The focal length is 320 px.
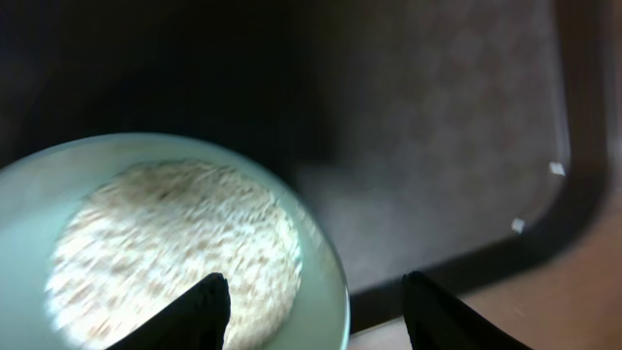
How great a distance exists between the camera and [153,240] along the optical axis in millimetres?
121

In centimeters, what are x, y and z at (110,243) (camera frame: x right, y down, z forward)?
(-7.5, 2.5, 11.8)

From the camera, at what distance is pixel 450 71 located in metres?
0.13

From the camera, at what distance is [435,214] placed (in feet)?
0.47

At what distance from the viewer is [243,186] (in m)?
0.12

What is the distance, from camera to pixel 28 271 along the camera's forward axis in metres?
0.11

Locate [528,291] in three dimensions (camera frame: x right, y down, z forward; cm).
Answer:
(11.3, 6.0, 16.3)

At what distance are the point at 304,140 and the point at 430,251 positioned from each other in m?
0.08

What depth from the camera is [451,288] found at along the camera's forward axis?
0.15 metres

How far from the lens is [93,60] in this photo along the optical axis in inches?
4.54

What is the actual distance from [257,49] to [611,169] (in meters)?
0.16

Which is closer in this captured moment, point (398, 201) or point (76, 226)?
point (76, 226)

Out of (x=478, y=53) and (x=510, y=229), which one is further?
(x=510, y=229)

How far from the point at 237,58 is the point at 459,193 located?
0.11m

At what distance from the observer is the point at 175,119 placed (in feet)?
0.40

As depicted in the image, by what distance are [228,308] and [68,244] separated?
0.220 feet

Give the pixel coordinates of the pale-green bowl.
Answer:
(25, 225)
